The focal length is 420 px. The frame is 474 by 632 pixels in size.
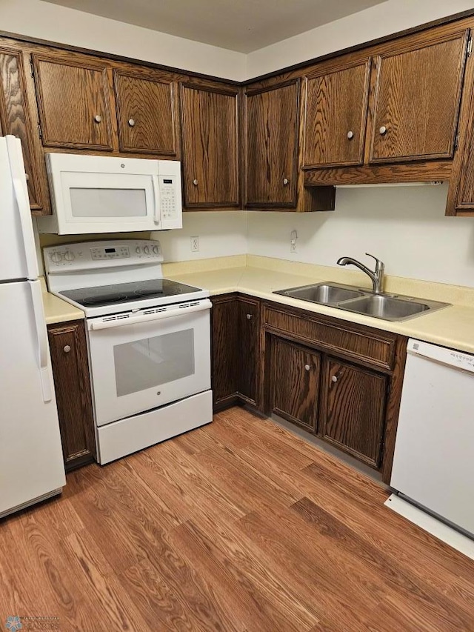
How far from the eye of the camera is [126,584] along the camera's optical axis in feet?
5.21

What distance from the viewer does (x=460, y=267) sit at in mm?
2172

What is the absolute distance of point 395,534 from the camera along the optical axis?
182 cm

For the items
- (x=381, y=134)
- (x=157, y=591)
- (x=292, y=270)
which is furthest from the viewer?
(x=292, y=270)

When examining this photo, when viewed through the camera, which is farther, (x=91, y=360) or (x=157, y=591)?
(x=91, y=360)

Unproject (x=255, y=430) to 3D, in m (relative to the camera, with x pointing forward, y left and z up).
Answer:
(2.64, -0.12, -0.72)

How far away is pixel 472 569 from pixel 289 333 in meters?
1.33

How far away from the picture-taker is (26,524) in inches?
73.7

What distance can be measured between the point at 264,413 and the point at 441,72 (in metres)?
2.05

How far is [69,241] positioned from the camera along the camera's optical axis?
2516mm

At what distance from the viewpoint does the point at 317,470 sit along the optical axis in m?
2.25

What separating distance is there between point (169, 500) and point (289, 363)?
100cm

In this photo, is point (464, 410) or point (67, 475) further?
point (67, 475)

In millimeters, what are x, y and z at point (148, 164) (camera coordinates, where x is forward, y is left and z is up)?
(2396, 509, 869)

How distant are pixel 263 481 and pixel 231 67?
2.80 m

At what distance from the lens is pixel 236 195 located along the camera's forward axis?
2.92 meters

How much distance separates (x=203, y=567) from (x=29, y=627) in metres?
0.62

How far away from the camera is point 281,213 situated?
306cm

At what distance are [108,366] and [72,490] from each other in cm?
64

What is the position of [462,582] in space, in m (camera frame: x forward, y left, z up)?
(1.59, -0.86, -1.02)

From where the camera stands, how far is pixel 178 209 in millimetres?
2562

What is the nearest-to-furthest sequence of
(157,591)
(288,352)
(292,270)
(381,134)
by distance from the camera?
(157,591)
(381,134)
(288,352)
(292,270)

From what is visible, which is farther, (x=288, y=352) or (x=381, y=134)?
(x=288, y=352)
